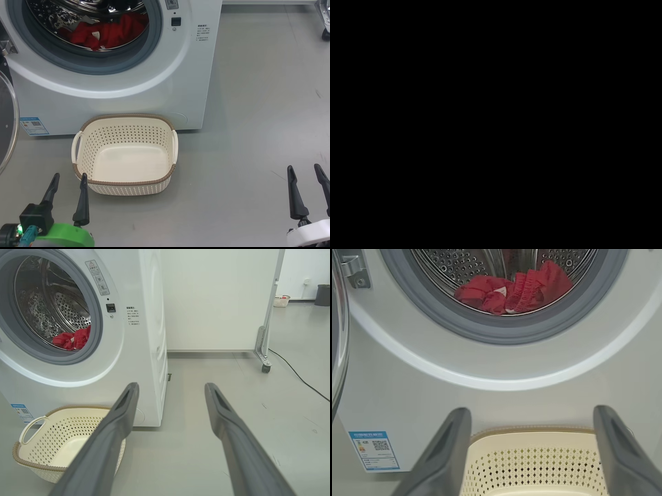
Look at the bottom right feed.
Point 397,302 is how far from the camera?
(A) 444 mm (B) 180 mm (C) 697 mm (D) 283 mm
(A) 444 mm

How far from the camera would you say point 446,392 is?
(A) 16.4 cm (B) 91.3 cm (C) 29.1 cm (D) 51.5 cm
(D) 51.5 cm

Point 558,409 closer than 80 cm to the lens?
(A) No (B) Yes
(B) Yes

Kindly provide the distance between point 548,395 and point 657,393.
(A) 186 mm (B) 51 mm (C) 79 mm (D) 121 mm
(A) 186 mm

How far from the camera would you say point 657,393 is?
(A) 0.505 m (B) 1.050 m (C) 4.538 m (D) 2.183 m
(A) 0.505 m

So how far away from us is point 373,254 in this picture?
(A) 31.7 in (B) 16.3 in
(B) 16.3 in

